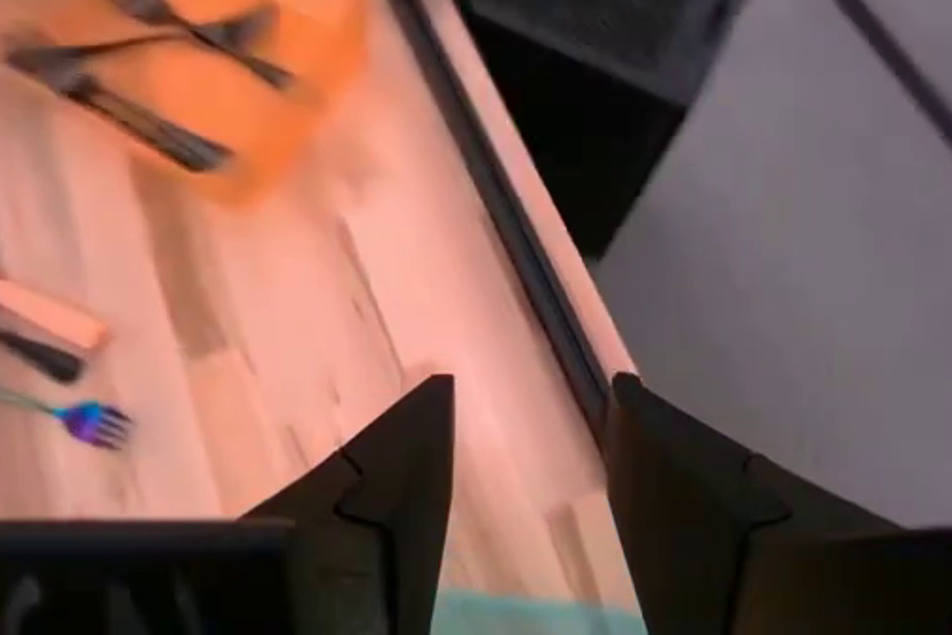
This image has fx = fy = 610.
Question: Tell me the along-axis distance from the gripper's tips to the peach-orange handle.
(A) 116 cm (B) 43 cm (C) 71 cm (D) 27 cm
Answer: (D) 27 cm

Question: Need the left-right offset of the peach-orange handle wrt the fingertips.
(A) 28 cm left (B) 28 cm right
Answer: (A) 28 cm left

